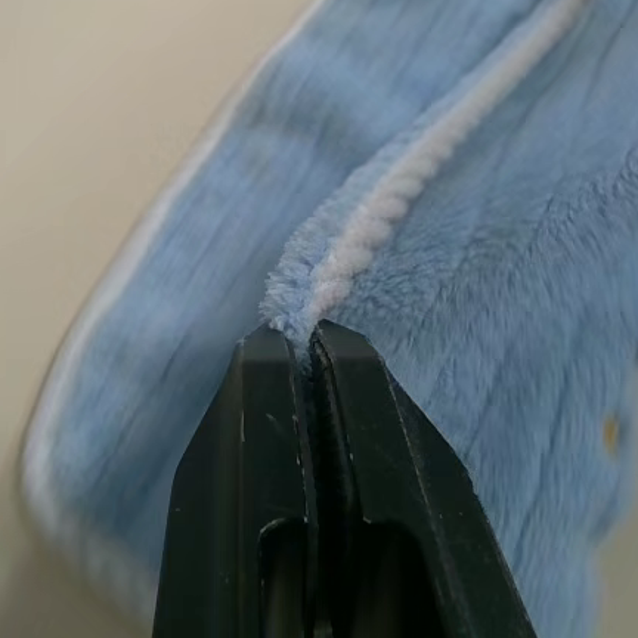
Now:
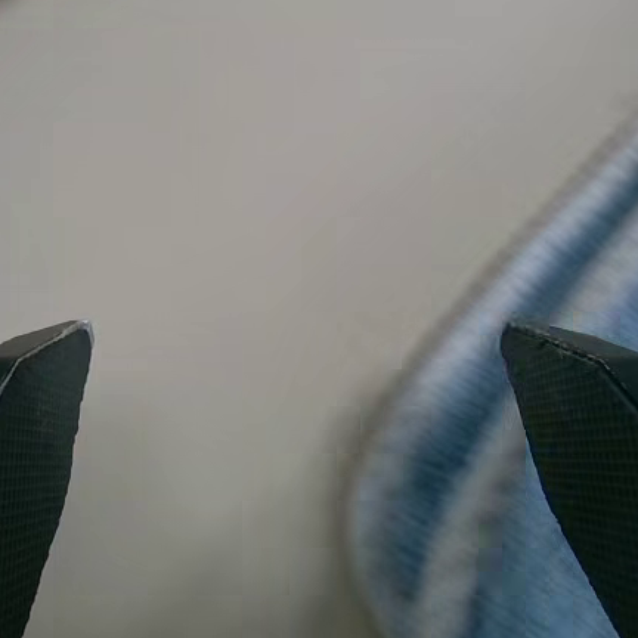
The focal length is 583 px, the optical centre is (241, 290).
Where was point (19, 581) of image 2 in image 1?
on the gripper
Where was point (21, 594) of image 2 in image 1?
on the gripper
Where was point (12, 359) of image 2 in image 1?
on the gripper
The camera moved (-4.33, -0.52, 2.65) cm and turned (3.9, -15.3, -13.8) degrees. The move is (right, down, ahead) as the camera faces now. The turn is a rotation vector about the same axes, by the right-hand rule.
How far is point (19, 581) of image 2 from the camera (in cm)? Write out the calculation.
Same point in image 1: it moves with the camera, so can't triangulate
Depth by eye ≈ 7.0 cm
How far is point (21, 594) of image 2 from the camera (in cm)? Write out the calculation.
Same point in image 1: it moves with the camera, so can't triangulate
Depth by eye ≈ 7.0 cm
